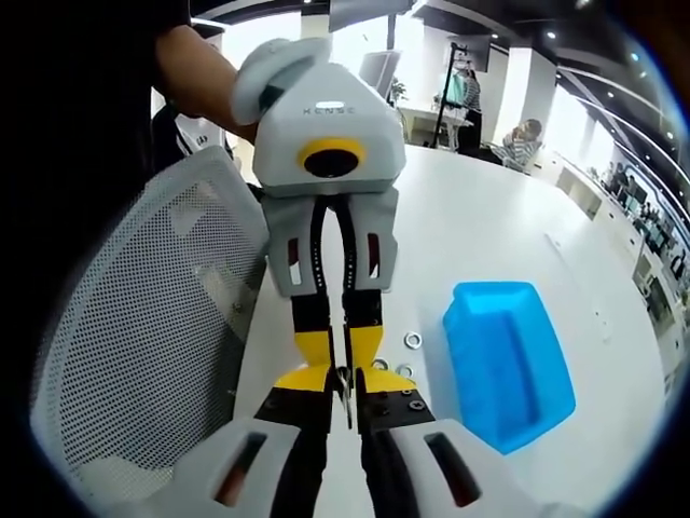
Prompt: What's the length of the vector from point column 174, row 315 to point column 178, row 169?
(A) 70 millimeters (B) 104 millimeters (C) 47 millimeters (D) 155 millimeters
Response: (D)

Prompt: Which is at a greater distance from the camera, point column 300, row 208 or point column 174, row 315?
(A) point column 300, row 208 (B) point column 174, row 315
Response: (B)

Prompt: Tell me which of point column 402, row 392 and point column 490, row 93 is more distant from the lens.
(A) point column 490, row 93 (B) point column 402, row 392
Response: (A)

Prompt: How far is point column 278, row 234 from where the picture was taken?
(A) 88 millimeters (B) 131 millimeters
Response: (B)

